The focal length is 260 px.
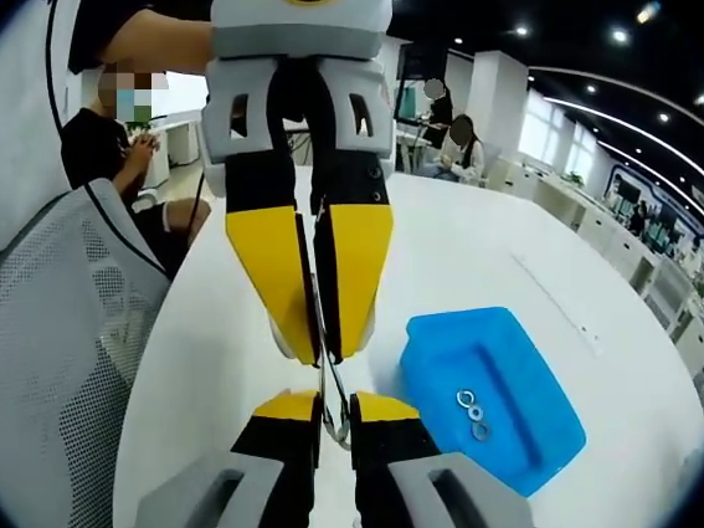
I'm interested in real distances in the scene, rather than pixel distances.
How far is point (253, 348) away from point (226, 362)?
0.029m

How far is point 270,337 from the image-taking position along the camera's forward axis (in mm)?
234

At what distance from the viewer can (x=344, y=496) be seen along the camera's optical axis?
0.126 m

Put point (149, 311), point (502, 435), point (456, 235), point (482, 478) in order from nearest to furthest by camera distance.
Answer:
1. point (482, 478)
2. point (502, 435)
3. point (149, 311)
4. point (456, 235)

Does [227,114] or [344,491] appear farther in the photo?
[344,491]

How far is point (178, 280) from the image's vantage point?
27.3 centimetres

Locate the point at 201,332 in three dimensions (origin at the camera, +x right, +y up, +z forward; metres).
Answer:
(-0.146, -0.066, 0.220)

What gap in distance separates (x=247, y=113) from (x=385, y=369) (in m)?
0.220

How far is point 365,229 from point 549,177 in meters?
3.852

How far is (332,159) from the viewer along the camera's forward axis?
8.4 cm

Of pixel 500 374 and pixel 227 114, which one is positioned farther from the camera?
pixel 500 374

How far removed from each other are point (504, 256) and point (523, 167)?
10.536 ft

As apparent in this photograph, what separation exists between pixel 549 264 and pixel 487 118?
13.032ft

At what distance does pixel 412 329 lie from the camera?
7.85 inches

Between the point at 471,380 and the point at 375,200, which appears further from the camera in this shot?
the point at 471,380

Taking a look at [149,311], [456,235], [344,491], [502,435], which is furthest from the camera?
[456,235]

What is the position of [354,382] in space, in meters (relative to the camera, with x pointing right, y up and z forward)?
(0.003, -0.101, 0.209)

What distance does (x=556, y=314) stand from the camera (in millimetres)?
323

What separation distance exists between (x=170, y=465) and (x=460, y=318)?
268mm

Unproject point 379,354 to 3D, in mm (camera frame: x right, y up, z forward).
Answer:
(26, -85, 237)

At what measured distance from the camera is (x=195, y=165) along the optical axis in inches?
128.66

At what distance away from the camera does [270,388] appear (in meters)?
0.190

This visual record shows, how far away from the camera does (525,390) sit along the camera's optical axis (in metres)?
0.187
